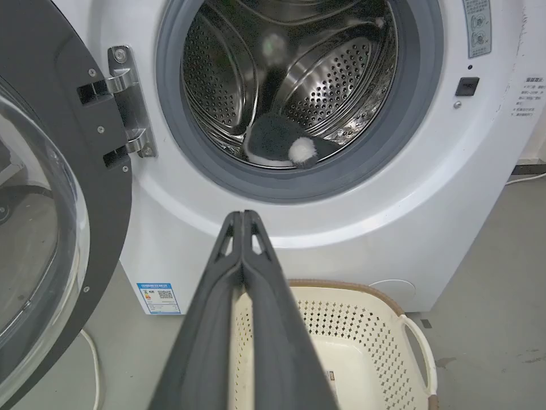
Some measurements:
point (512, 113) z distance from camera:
35.2 centimetres
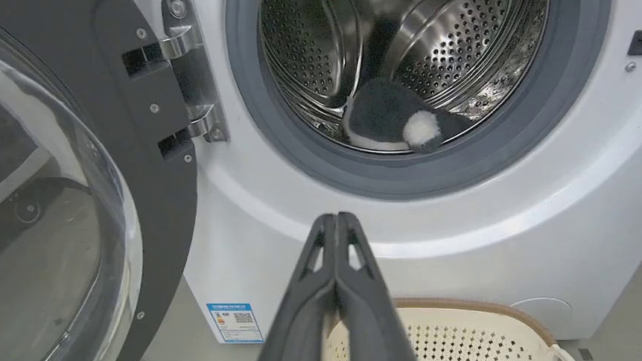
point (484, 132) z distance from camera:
42.5 centimetres
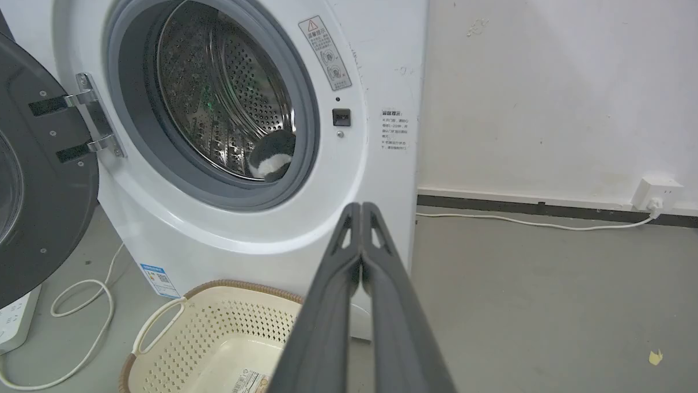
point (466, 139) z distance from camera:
83.2 centimetres
